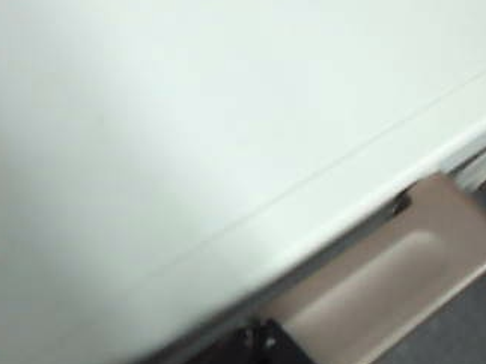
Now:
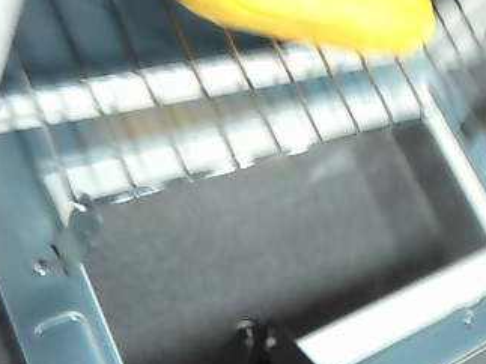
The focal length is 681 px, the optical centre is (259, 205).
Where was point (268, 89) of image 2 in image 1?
out of view
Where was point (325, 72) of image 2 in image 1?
hidden
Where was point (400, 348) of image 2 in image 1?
out of view
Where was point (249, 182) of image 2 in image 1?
out of view
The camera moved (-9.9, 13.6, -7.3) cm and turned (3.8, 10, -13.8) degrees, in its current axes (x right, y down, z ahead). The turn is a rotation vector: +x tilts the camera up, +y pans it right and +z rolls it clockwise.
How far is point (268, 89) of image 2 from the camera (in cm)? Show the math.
Same point in image 1: out of view, so can't triangulate
Depth ≈ 35.3 cm
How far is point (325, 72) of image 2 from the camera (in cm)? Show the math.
Same point in image 1: hidden, so can't triangulate
Depth ≈ 37.1 cm
